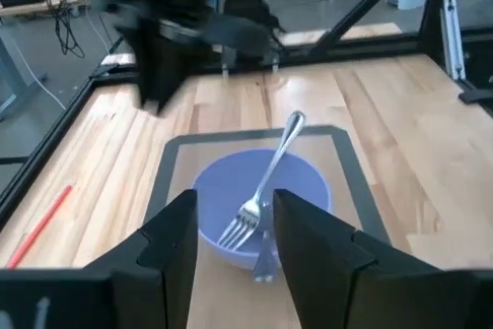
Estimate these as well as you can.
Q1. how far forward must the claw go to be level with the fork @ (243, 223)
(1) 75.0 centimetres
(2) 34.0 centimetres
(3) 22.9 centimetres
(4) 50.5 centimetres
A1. 3

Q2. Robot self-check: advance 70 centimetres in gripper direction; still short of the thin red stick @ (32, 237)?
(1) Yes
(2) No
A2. 2

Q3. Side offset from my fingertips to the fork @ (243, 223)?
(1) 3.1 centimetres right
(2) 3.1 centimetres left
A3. 1

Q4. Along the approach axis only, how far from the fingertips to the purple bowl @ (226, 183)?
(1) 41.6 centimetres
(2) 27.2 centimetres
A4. 2

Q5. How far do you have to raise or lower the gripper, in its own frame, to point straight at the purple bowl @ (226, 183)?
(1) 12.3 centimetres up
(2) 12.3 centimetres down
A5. 2

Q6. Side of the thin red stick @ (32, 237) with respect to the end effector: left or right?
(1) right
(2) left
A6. 2

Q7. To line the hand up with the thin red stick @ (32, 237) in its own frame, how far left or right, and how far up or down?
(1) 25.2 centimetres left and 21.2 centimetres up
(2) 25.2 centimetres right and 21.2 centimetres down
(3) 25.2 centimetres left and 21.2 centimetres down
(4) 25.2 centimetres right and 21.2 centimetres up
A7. 3

